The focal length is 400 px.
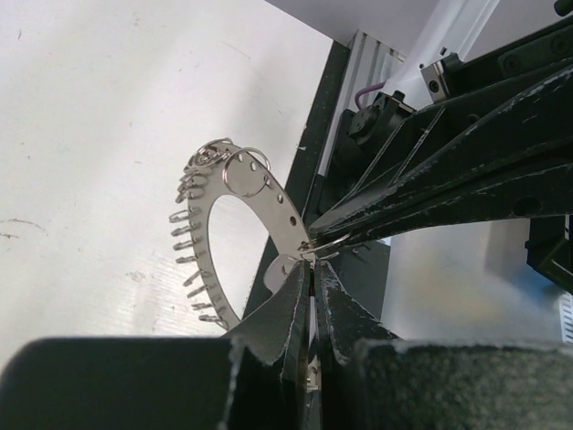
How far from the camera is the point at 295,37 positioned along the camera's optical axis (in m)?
0.654

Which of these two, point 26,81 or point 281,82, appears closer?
point 26,81

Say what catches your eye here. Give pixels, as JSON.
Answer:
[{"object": "ring", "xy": [268, 167]}]

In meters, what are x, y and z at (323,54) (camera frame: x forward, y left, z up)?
(0.661, -0.063, 0.267)

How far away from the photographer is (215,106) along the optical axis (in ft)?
1.750

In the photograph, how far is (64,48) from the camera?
1.604ft

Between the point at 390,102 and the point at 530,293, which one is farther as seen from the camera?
the point at 530,293

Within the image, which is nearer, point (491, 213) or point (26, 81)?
point (491, 213)

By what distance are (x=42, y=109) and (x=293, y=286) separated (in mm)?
446

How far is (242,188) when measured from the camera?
0.174m

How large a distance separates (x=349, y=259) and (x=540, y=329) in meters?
0.348

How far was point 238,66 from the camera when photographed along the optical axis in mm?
581

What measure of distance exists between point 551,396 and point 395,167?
0.147 m

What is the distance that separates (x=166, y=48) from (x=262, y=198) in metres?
0.457

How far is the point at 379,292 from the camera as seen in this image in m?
0.501

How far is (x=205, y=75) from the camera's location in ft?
1.804

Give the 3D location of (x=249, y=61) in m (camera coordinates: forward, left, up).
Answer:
(0.592, 0.054, 0.225)

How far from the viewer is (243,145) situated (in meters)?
0.523
